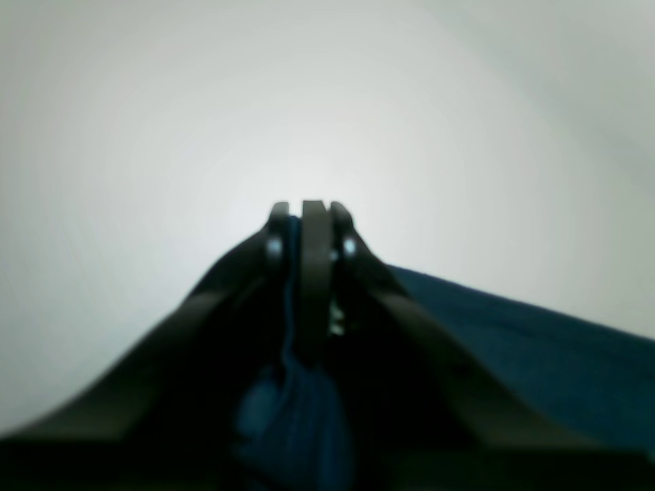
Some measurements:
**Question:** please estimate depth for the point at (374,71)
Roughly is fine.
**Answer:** The camera is 6 in from the point at (374,71).

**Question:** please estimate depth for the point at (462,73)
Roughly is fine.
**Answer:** The camera is 6 in from the point at (462,73).

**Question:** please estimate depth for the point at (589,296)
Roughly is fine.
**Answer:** The camera is 6 in from the point at (589,296).

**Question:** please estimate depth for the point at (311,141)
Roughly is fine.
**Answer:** The camera is 6 in from the point at (311,141).

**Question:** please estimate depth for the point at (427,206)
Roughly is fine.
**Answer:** The camera is 6 in from the point at (427,206).

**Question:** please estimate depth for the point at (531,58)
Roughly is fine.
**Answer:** The camera is 7 in from the point at (531,58).

